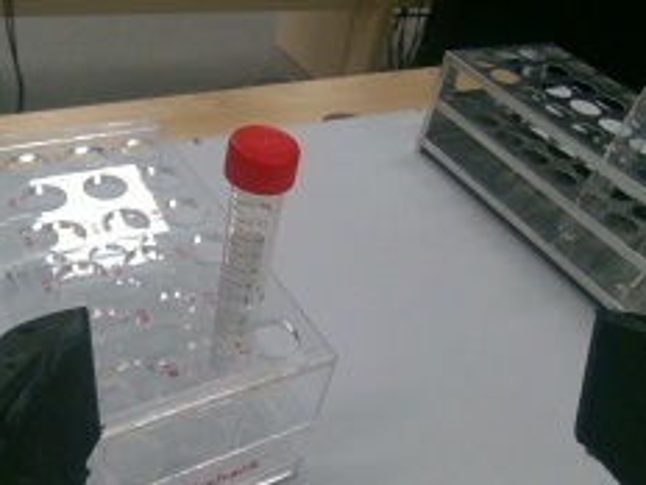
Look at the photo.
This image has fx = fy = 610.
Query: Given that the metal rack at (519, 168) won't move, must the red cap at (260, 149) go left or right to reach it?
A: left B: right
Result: B
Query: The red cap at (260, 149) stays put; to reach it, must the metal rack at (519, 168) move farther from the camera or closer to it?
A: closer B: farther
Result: A
